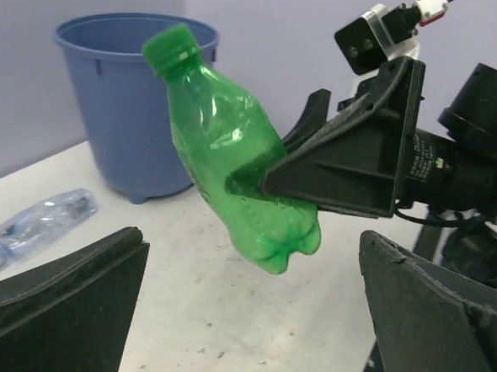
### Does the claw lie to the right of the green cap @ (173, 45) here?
Yes

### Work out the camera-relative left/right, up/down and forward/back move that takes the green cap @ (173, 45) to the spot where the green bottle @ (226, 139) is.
Right: 26mm, down: 47mm, forward: 11mm

